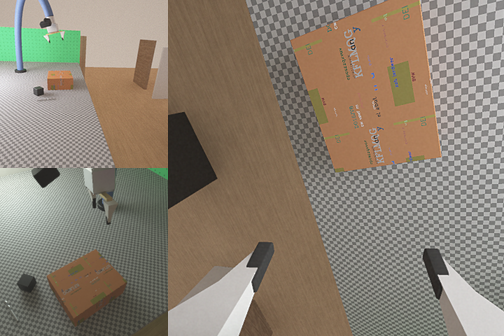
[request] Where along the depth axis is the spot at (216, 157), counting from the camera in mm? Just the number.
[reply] 1766
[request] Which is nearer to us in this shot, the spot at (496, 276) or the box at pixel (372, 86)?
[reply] box at pixel (372, 86)
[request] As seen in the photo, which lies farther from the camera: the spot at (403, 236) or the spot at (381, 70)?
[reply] spot at (403, 236)
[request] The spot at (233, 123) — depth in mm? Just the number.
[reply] 1570
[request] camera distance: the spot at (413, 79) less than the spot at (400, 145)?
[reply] yes
